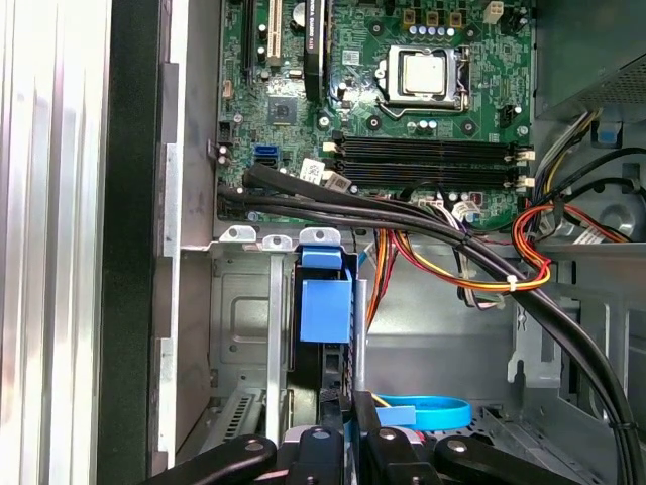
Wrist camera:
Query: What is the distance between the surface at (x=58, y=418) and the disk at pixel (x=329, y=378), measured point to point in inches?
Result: 10.8
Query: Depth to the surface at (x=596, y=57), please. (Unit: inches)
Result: 10.1
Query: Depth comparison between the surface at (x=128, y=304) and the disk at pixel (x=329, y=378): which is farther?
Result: disk at pixel (x=329, y=378)
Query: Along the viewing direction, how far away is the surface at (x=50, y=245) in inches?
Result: 12.6
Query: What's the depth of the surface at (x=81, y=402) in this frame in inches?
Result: 12.6
